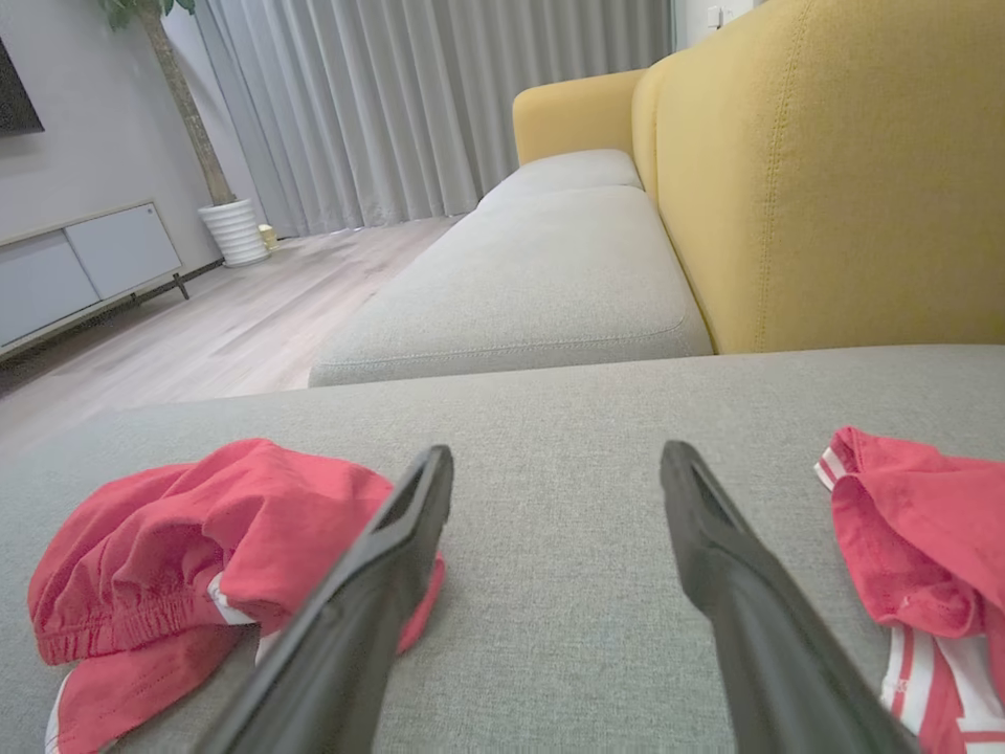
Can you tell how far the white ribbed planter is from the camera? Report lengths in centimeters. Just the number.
309.4
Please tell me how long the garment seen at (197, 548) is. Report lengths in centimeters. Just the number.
17.8
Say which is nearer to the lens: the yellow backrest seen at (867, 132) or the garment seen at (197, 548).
garment
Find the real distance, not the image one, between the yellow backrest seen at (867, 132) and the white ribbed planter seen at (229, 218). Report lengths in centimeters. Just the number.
359.4
